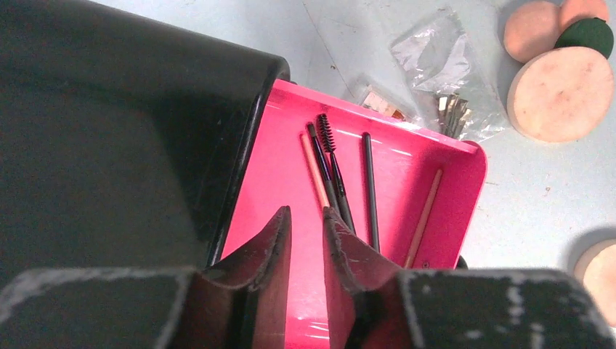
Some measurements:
If a spotlight crossed the photo starting at the left edge, would it light the pink drawer at (407, 182) after or before lighting the centre?
after
On which side should I place a label so it stays clear of the black box at (110, 145), right or left?
right
